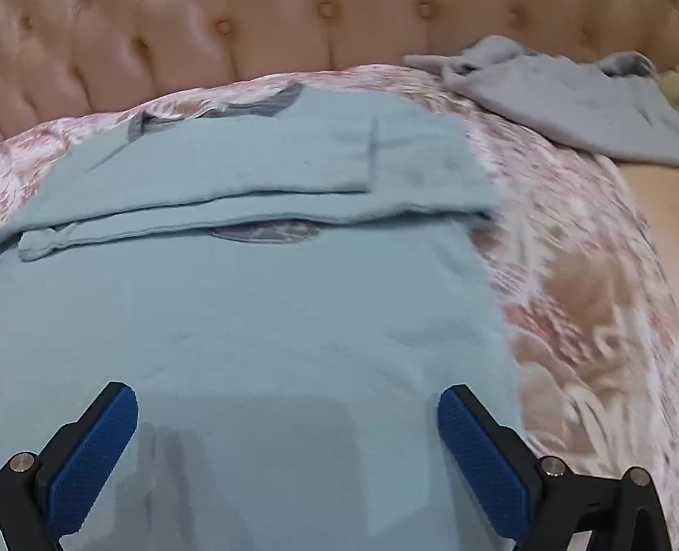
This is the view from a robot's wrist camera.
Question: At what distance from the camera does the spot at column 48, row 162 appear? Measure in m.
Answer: About 0.32 m.

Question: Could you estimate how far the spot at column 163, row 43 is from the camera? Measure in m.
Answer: About 0.40 m.

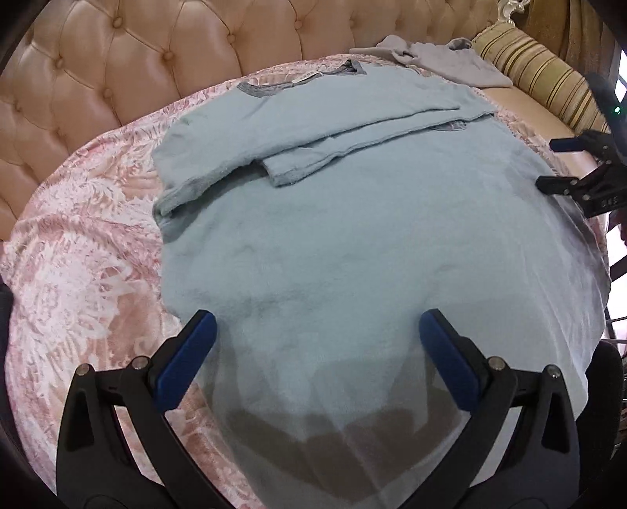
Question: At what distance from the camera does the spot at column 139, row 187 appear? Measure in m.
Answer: About 0.20 m.

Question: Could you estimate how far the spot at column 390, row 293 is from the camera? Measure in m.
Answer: About 0.12 m.

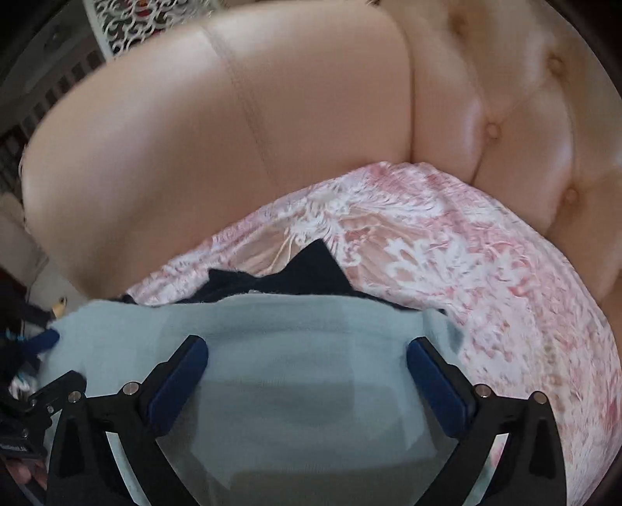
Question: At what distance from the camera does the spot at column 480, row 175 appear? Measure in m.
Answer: About 0.23 m.

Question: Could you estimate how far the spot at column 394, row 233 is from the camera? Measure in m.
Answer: About 0.19 m.

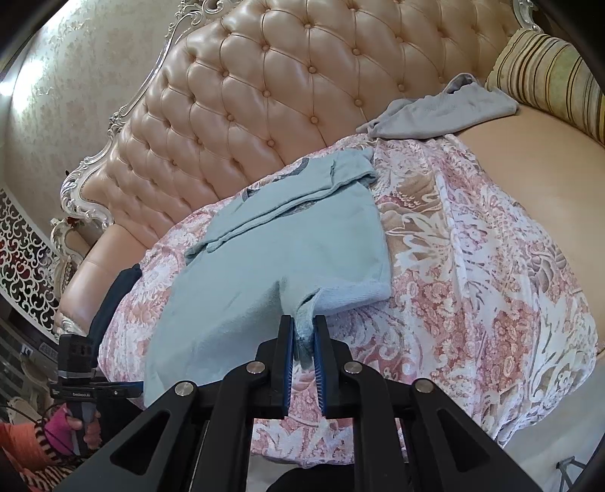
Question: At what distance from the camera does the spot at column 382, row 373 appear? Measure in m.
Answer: About 0.14 m.

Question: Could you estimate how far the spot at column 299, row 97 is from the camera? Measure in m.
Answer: About 0.51 m.

